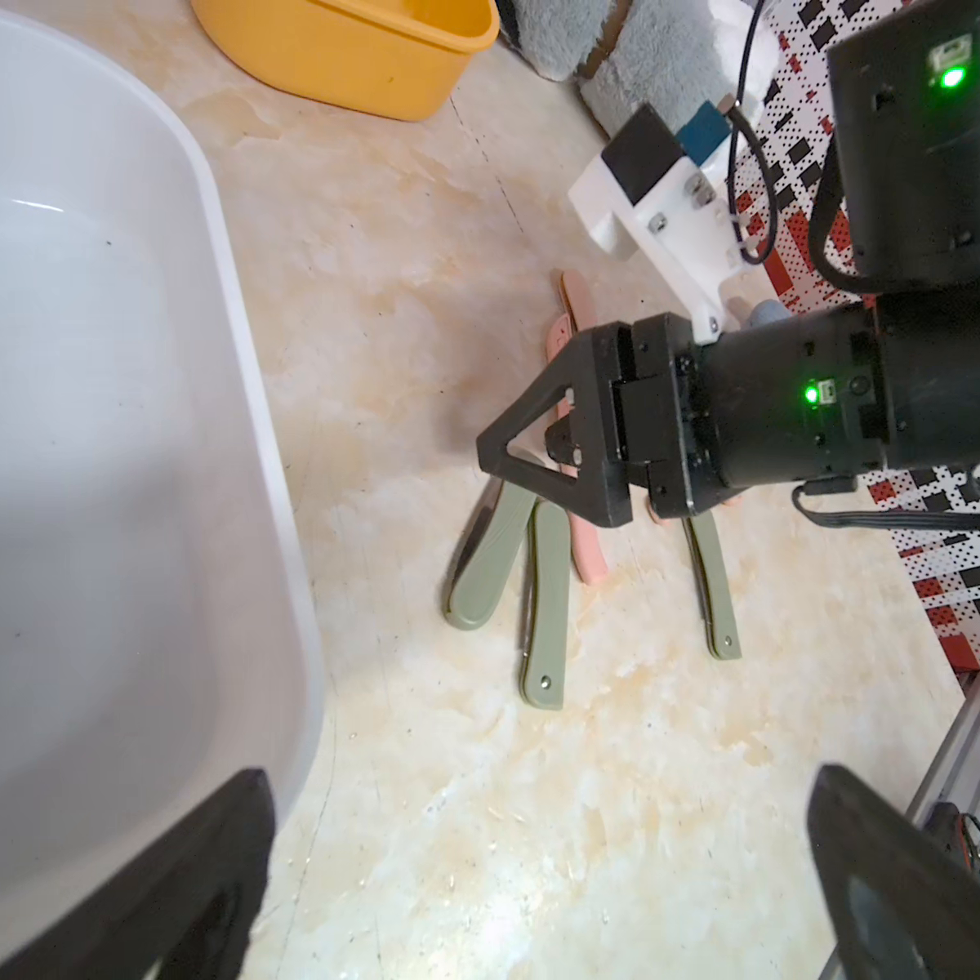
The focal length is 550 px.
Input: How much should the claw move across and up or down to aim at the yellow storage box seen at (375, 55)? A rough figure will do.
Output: 8 cm left, then 15 cm up
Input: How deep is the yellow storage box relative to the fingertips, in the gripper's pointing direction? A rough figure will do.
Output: around 29 cm
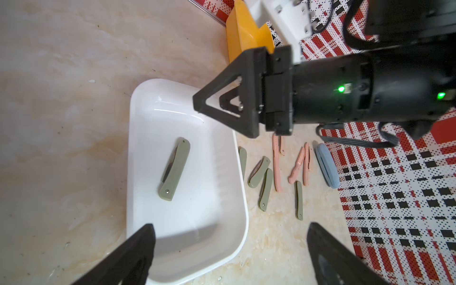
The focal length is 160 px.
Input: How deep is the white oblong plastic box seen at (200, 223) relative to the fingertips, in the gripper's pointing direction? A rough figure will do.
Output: around 12 cm
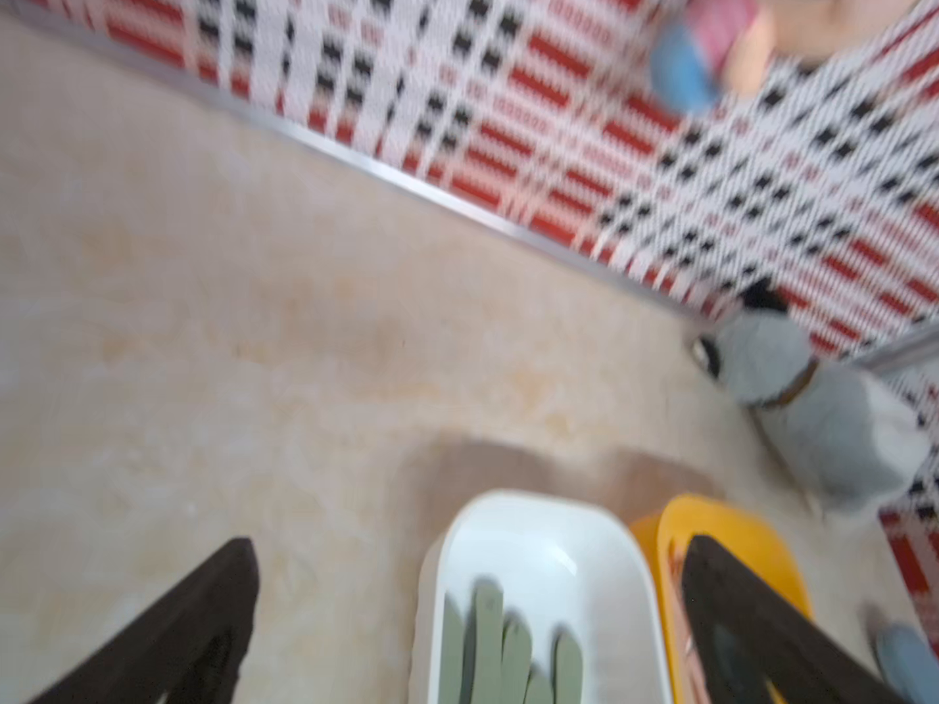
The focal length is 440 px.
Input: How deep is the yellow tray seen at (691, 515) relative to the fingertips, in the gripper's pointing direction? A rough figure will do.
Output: around 19 cm
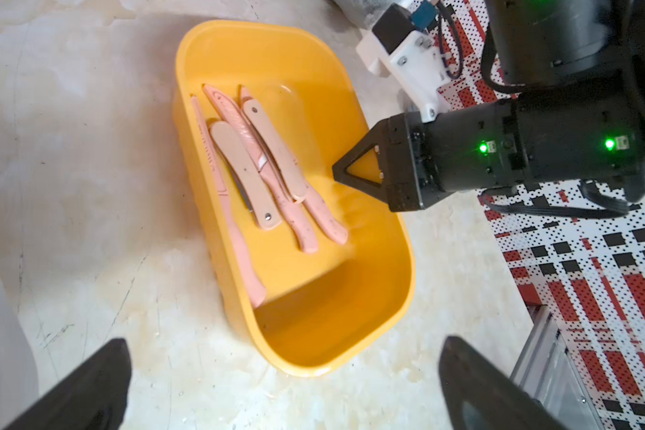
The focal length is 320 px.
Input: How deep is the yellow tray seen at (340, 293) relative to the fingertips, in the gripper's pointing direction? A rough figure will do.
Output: around 16 cm
